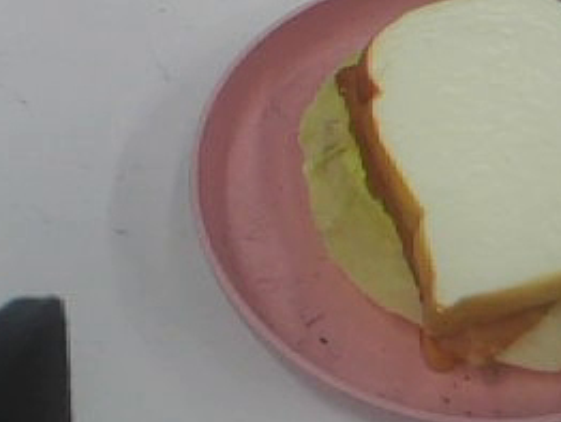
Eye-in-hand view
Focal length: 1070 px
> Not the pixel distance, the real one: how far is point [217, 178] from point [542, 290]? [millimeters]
136 mm
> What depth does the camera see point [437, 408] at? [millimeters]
373 mm
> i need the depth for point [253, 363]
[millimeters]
392 mm
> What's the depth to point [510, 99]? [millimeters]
387 mm
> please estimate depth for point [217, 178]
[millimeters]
420 mm
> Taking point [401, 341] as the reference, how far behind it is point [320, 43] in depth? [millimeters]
70 mm
